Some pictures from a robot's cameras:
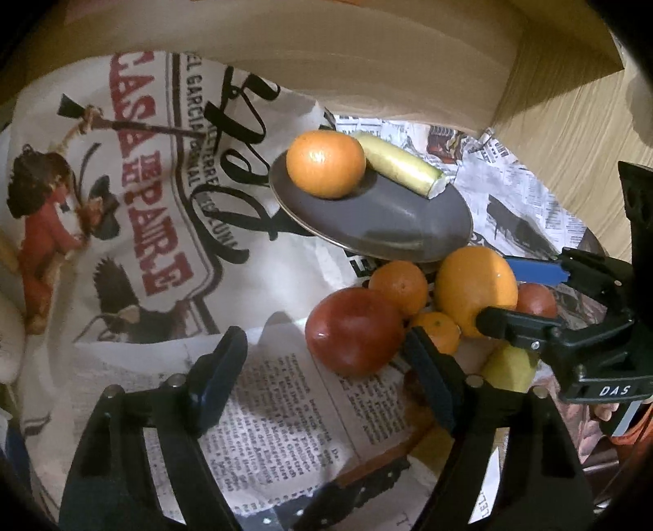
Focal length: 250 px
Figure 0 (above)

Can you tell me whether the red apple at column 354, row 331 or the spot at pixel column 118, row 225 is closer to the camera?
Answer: The red apple at column 354, row 331, I think.
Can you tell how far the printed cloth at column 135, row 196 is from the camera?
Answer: That's 16.5cm.
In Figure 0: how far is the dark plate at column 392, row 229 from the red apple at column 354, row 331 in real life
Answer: About 11.8cm apart.
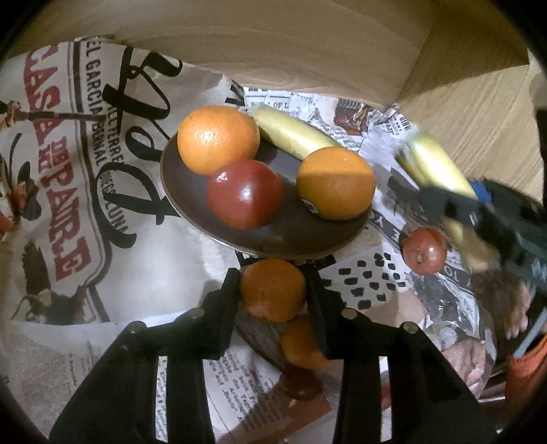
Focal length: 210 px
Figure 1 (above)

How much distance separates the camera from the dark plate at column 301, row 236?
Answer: Close to 15.1cm.
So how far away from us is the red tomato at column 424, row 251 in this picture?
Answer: 14.9cm, roughly.
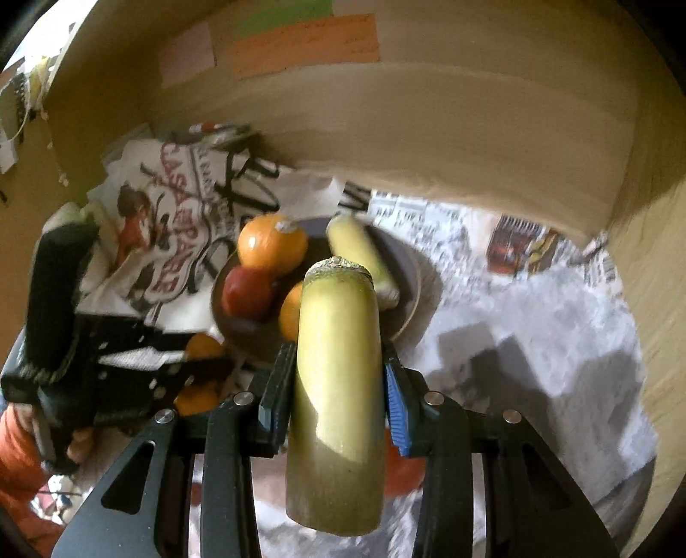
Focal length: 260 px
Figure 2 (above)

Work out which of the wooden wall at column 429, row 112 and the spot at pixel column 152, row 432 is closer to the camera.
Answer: The spot at pixel column 152, row 432 is closest.
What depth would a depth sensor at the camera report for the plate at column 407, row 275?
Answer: About 23.5cm from the camera.
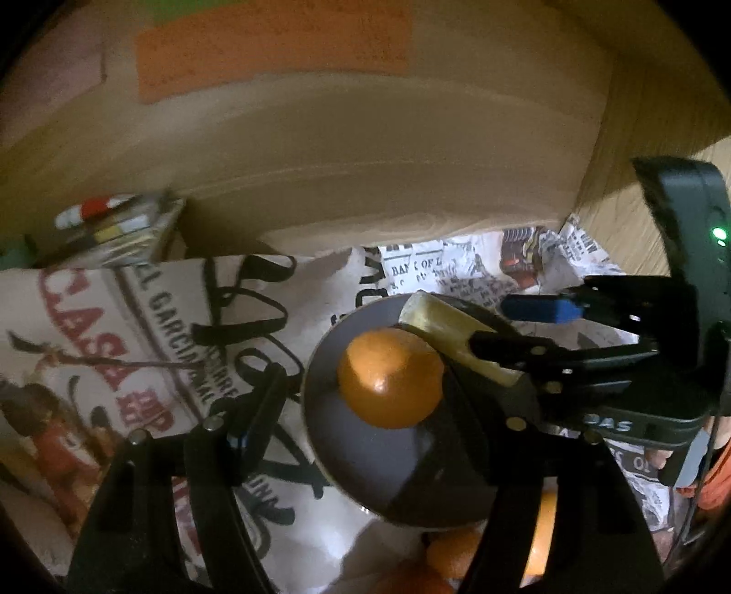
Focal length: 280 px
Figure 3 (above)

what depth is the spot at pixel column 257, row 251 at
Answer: 24.4cm, roughly.
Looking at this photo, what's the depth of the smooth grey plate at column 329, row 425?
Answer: It's about 16.8cm away.
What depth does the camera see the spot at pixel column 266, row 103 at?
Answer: Around 15.8cm.
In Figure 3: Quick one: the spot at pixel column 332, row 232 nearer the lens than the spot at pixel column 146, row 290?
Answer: No
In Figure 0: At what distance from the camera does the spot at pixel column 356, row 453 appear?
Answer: The depth is 9.9cm.
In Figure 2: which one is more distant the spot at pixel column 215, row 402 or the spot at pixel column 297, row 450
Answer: The spot at pixel column 215, row 402 is further away.
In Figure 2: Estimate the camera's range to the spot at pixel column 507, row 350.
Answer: Close to 18.4cm.
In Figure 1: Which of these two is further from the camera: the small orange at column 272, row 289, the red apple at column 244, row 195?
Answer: I'd go with the red apple.
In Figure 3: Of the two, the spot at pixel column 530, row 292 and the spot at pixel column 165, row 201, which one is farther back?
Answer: The spot at pixel column 530, row 292 is more distant.
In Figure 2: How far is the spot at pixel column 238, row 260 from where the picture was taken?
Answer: 27.0cm, roughly.
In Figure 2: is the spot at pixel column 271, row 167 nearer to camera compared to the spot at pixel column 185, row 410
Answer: No
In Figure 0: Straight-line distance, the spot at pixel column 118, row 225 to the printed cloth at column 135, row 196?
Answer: Looks like 3.0cm.
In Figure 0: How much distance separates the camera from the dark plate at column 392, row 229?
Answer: That's 20.3cm.
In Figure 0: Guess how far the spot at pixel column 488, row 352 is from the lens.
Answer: 14.3cm or so.
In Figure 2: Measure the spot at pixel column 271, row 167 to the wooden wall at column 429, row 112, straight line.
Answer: That's roughly 19.0cm.
